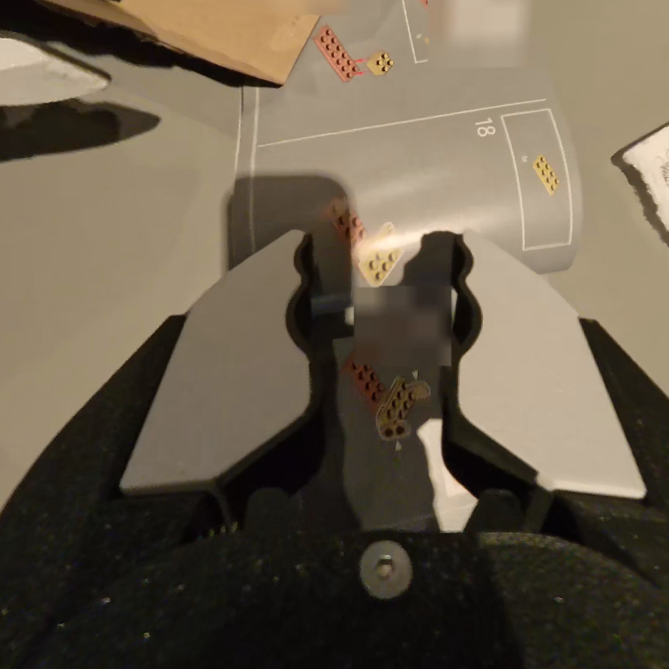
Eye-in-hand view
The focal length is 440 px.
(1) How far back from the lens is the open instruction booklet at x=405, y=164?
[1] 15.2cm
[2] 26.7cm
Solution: 1
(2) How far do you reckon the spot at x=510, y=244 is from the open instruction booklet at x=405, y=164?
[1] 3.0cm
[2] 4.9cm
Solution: 2
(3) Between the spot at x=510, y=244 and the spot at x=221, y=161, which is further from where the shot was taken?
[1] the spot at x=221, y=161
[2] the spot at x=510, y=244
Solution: 1
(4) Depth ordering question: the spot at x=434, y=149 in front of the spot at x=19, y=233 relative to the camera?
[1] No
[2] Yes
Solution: 2
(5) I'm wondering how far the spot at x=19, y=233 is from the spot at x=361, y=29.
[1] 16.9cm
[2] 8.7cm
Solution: 1
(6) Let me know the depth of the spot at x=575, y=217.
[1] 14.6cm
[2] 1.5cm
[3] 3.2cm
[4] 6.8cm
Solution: 1
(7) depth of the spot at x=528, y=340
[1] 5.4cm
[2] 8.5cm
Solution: 2
